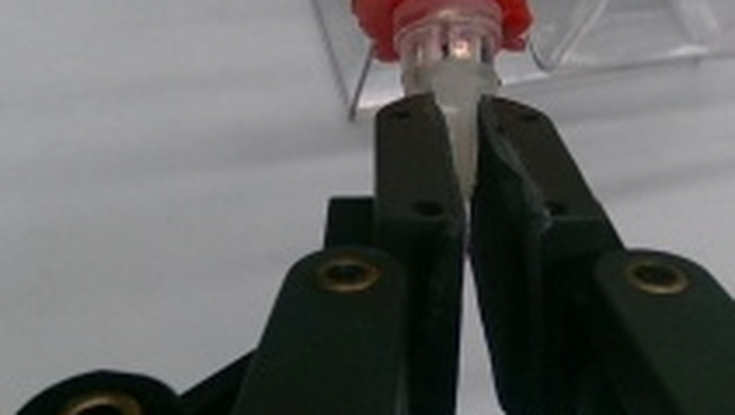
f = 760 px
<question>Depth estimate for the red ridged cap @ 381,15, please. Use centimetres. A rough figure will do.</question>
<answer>approx. 13 cm</answer>
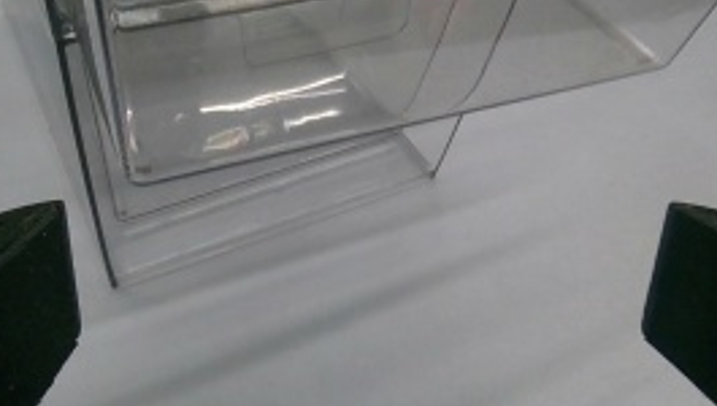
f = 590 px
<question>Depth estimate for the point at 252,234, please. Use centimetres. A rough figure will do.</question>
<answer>approx. 24 cm</answer>
